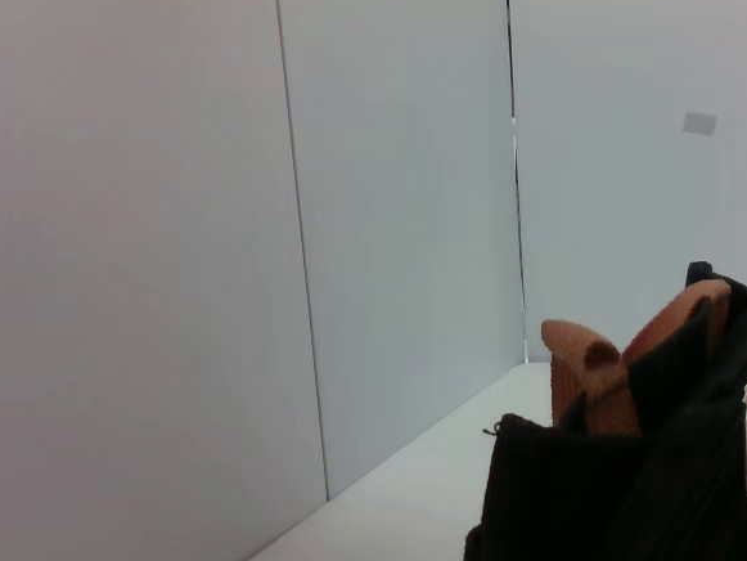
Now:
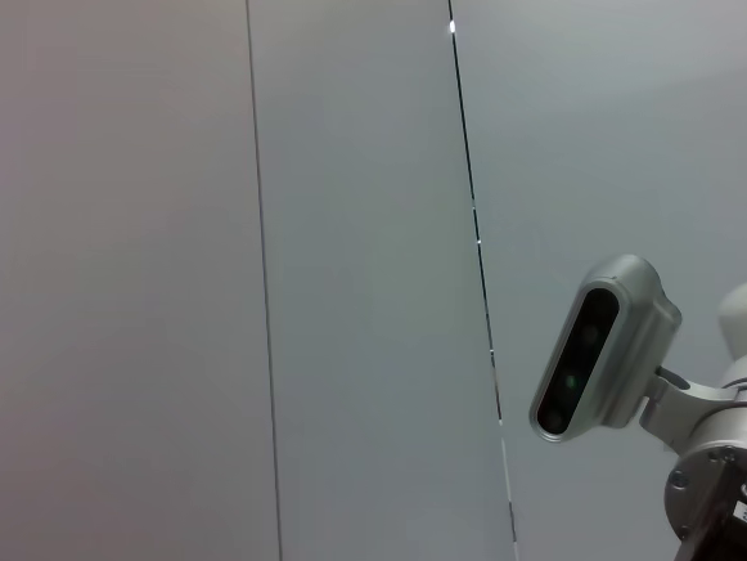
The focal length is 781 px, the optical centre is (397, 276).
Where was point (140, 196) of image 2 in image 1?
out of view
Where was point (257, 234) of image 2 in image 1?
out of view
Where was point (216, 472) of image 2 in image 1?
[229, 133]
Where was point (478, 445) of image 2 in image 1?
[489, 127]
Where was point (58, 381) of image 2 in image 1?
[46, 13]
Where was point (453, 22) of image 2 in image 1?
out of view
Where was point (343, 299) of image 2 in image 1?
out of view
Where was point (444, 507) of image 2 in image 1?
[453, 186]
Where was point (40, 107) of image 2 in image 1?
out of view
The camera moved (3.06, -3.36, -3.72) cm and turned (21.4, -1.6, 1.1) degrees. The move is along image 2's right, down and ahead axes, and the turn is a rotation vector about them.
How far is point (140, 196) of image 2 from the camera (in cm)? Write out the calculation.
Match in image 1: out of view, so can't triangulate
Depth by eye ≈ 51.0 cm
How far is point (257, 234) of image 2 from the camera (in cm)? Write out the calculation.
Match in image 1: out of view, so can't triangulate
Depth by eye ≈ 60.4 cm
